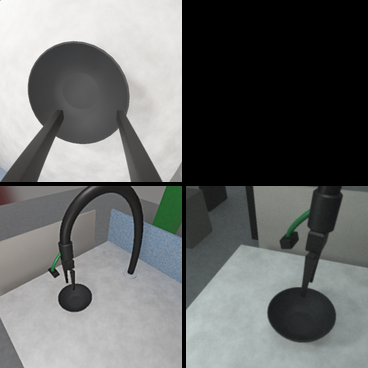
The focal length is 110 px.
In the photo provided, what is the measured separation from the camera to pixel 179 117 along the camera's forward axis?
0.200 metres

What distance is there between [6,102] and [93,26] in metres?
0.338

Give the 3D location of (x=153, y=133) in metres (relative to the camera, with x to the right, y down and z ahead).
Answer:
(0.151, 0.104, 0.222)

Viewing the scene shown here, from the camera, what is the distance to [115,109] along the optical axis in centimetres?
19.2

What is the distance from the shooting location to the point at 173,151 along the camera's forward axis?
0.226 m

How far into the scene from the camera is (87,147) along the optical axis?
0.265 m

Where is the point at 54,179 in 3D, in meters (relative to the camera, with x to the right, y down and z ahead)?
(-0.167, 0.386, 0.356)

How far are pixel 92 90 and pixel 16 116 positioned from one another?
0.262 m

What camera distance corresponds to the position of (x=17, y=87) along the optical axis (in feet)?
0.846

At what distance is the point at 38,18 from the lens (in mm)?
201

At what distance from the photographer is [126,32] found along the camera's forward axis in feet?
0.594

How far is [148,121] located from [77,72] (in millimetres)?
188

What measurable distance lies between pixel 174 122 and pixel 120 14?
273 mm

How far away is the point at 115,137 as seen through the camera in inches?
9.50

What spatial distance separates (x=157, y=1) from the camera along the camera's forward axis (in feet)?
0.480

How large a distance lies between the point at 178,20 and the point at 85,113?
0.966 feet

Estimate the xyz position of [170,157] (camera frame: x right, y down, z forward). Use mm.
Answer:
(240, 207, 233)
